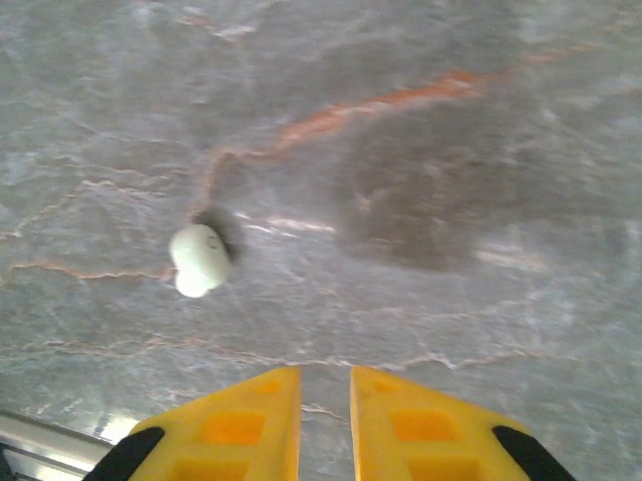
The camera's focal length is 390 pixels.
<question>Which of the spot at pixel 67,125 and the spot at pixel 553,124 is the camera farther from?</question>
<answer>The spot at pixel 67,125.</answer>
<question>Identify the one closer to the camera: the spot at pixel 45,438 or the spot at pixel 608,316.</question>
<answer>The spot at pixel 608,316.</answer>
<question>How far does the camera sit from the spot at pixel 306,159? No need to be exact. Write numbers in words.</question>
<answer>Eleven centimetres.</answer>
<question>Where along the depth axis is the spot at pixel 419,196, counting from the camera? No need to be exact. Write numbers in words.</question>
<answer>Eleven centimetres.</answer>
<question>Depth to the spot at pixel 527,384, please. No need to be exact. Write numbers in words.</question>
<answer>Twelve centimetres.</answer>
